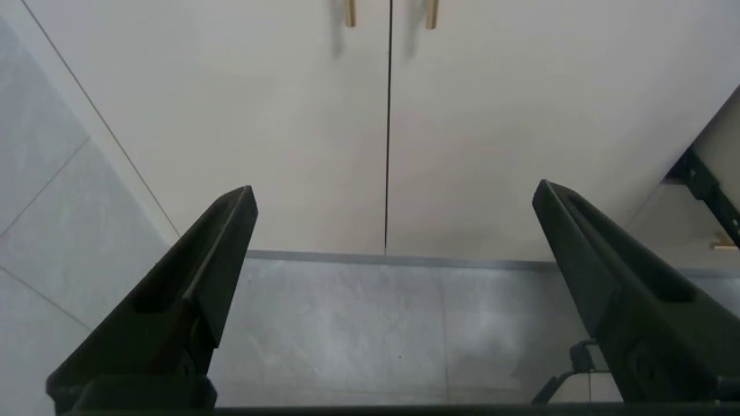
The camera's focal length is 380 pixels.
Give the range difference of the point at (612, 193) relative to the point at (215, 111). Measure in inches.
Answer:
About 3.5 in further away.
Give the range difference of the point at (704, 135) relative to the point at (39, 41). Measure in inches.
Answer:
About 3.2 in further away.
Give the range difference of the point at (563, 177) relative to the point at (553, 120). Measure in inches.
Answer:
About 2.9 in further away.
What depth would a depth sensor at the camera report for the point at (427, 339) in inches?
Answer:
27.9 in from the camera.
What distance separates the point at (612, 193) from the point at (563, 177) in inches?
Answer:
The distance is about 3.6 in.
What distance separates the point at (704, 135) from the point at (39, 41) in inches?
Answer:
Looks like 32.4 in.
